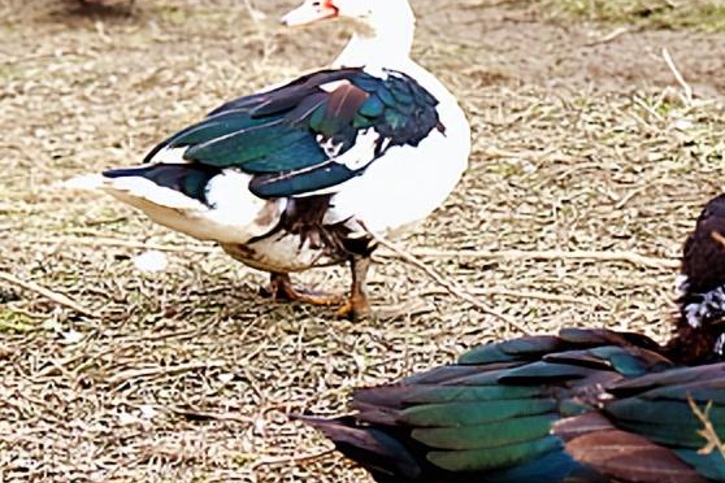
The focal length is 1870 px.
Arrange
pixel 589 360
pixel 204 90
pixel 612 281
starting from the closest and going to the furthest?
pixel 589 360 < pixel 612 281 < pixel 204 90

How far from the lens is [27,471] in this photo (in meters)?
4.07

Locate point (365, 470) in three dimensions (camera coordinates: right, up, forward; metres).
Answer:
(0.01, -0.48, 3.90)

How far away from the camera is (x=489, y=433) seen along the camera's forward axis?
11.0 feet

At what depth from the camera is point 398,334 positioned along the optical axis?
4.75 m

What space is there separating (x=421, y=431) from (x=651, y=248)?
7.11ft

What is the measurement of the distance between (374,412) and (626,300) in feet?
5.49

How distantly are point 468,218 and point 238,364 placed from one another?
1363 mm

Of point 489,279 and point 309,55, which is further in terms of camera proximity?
point 309,55

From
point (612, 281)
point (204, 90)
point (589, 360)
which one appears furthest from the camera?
point (204, 90)

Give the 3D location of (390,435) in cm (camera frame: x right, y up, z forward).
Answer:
(5, -36, 346)

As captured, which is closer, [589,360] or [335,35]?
[589,360]

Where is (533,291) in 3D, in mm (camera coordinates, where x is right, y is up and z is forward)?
(456, -134, 5065)

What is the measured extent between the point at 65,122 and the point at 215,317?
2114mm

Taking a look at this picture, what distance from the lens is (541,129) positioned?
6.48 meters

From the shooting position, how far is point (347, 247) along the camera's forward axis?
4796mm

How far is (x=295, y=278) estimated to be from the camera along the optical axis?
17.5 feet

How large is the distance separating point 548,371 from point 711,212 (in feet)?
1.93

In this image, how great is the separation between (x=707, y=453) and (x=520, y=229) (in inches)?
108

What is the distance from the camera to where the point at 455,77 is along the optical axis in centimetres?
711

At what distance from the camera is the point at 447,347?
4658 mm

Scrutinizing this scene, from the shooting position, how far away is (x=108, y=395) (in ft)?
14.6

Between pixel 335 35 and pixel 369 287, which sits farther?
pixel 335 35
